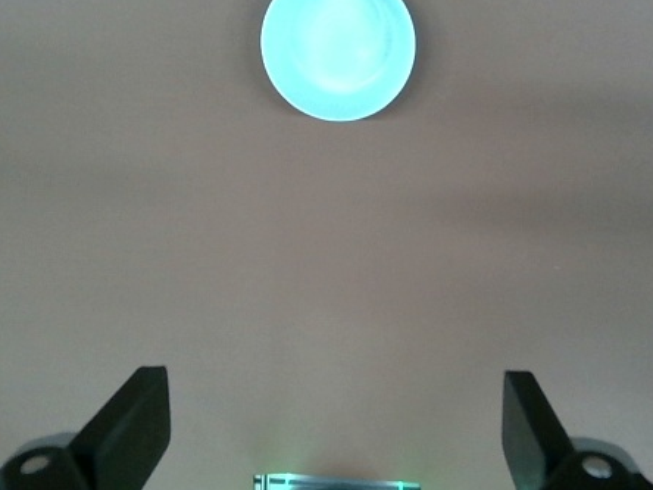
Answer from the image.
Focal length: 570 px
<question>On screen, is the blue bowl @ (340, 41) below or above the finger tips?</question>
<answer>above</answer>
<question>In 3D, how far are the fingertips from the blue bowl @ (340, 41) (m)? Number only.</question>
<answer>0.357</answer>
